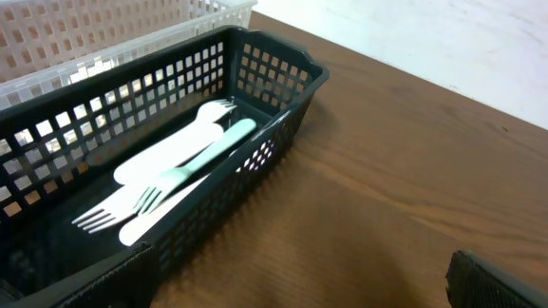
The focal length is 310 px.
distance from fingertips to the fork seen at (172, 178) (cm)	19
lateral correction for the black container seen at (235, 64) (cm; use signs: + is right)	-8
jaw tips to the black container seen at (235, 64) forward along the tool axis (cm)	29
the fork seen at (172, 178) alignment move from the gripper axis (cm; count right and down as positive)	[-11, 5]
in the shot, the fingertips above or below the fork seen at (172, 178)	below
